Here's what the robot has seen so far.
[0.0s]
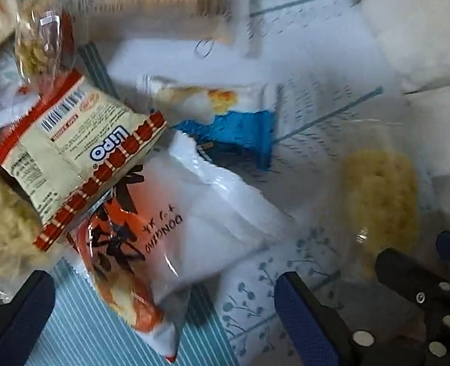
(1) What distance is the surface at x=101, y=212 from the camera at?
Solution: 0.121 m
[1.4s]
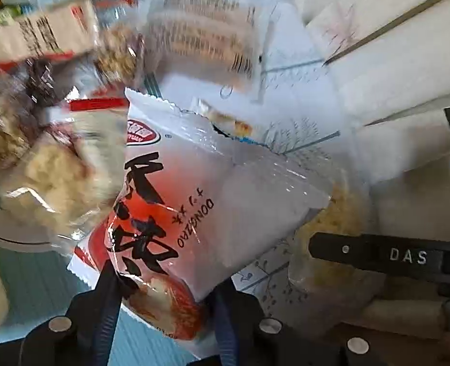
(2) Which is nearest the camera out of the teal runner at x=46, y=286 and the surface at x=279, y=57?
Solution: The teal runner at x=46, y=286
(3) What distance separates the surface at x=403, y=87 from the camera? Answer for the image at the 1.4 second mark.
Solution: 0.245 m
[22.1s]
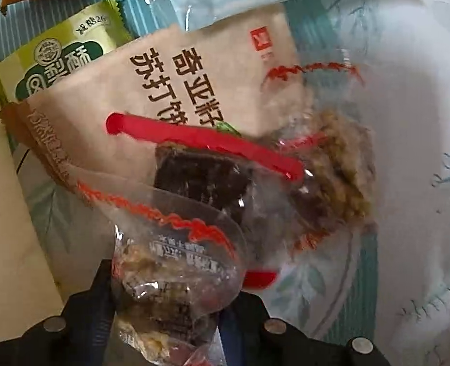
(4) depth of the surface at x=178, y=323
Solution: 0.089 m
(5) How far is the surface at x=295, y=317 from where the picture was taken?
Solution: 0.151 m
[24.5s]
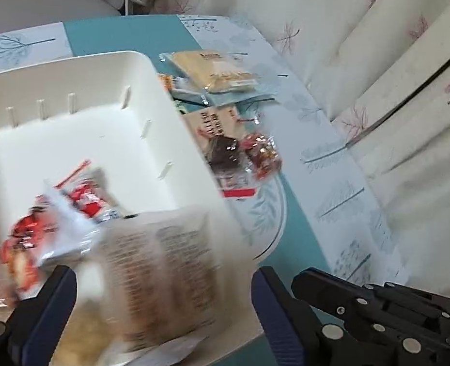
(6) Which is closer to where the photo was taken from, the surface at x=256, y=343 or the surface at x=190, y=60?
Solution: The surface at x=256, y=343
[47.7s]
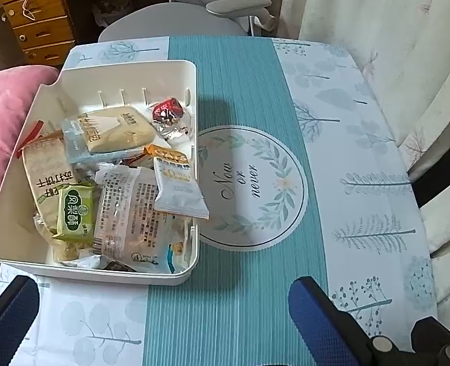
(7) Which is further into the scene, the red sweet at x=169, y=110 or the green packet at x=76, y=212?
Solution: The red sweet
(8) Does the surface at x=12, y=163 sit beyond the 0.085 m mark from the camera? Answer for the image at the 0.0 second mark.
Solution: Yep
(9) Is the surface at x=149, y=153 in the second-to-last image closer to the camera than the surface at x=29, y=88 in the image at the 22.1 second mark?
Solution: Nope
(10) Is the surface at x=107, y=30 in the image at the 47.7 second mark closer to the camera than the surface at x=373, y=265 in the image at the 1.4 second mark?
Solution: Nope
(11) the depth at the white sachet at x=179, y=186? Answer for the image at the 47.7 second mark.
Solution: 0.290 m
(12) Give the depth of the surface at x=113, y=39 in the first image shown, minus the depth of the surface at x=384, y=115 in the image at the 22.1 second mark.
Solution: 0.031 m
